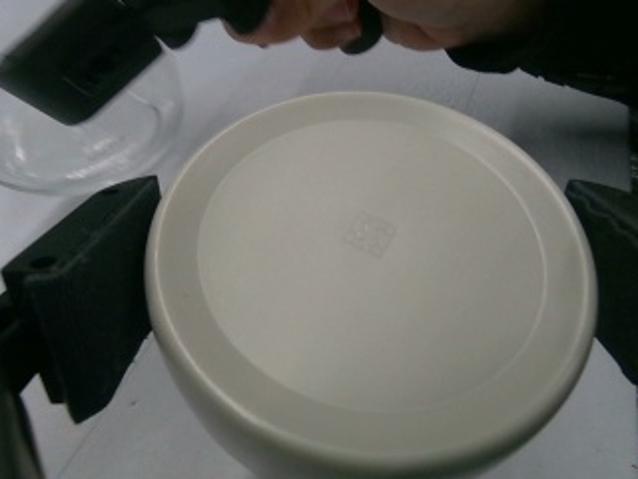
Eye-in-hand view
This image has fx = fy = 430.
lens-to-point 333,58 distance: 12.2 in
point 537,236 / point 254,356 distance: 2.1 in
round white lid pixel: 369,280
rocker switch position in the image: Not visible
